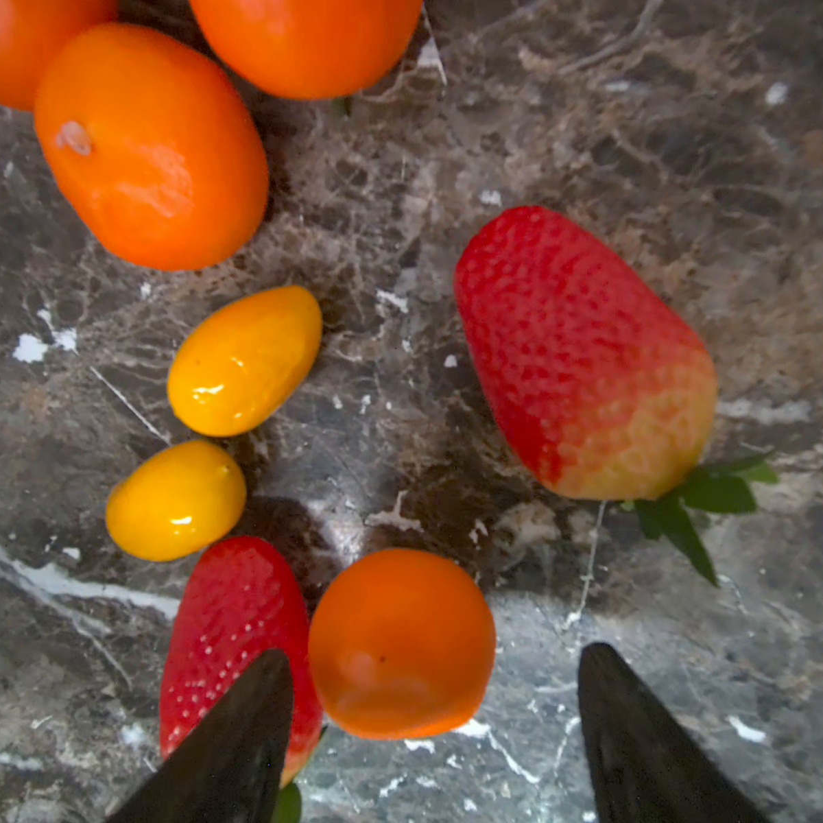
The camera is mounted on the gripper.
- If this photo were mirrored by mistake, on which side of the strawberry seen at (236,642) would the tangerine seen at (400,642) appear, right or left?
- left
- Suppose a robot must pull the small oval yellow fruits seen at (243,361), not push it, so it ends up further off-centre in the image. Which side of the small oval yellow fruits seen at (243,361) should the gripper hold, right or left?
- left
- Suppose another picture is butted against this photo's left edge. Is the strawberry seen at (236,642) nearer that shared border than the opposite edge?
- yes
